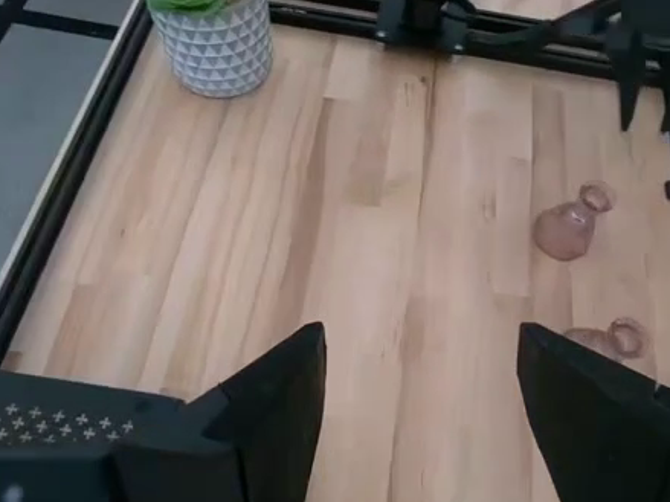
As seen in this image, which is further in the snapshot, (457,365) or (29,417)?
(457,365)

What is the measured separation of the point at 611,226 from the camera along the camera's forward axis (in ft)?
1.899

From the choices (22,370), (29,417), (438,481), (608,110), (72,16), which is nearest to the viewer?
(29,417)

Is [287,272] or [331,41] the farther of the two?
[331,41]

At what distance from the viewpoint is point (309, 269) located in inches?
21.60

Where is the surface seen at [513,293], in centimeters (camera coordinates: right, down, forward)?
(20.1, 4.8, 53.9)

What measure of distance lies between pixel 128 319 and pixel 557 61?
64.4 centimetres

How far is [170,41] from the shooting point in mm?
581

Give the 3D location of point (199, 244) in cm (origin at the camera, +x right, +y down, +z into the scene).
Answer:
(-14.8, -0.6, 56.0)

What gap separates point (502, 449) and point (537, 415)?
0.431 meters

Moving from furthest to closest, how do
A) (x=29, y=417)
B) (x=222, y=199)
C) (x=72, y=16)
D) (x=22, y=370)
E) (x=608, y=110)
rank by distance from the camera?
(x=72, y=16), (x=608, y=110), (x=222, y=199), (x=22, y=370), (x=29, y=417)

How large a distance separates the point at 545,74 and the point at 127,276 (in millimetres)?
605

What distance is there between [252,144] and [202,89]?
9.7 cm

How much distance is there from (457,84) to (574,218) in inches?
10.15

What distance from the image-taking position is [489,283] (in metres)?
0.544

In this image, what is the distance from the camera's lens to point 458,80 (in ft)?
2.205

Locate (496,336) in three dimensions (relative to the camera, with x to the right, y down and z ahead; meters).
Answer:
(0.175, 0.092, 0.518)

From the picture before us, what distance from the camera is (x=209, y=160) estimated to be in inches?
23.94

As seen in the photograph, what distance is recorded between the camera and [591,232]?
545 mm

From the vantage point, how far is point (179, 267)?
0.548m

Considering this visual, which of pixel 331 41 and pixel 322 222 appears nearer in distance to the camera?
pixel 322 222

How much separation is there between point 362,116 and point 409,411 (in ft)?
1.216

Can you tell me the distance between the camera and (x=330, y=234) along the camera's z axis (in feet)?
1.863
